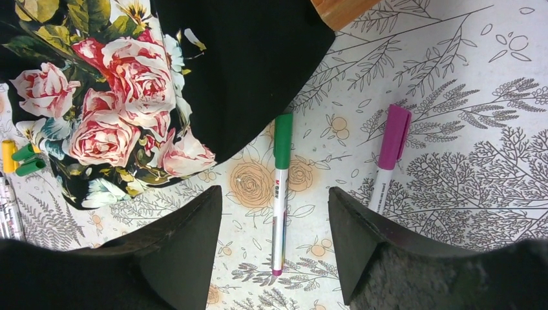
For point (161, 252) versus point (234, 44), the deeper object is point (234, 44).
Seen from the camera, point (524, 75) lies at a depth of 6.0 inches.
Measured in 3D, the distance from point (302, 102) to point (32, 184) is 14.4 inches.
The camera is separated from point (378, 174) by 7.4 inches.
